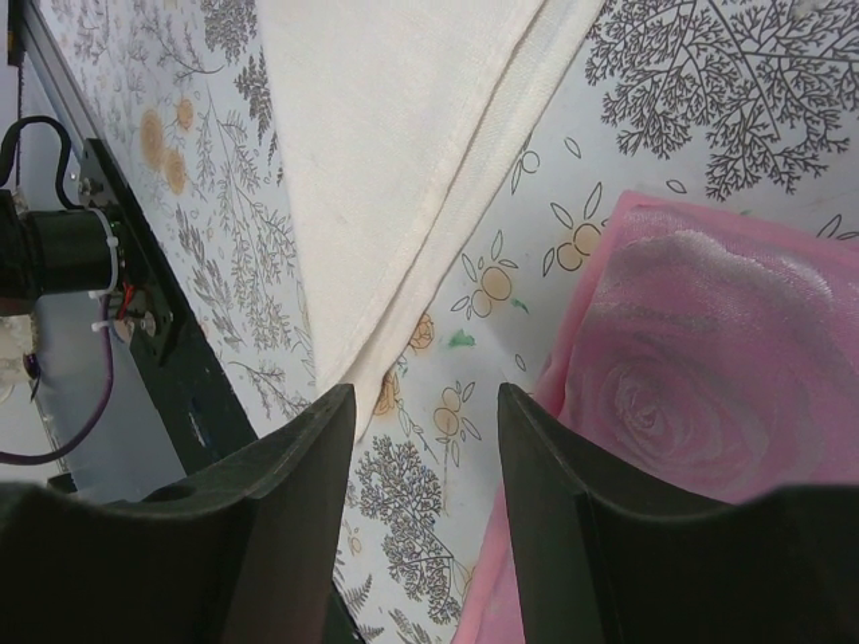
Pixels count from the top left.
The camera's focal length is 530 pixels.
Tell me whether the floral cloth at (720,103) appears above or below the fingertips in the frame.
Above
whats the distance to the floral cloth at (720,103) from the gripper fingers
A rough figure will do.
Approximately 11 cm
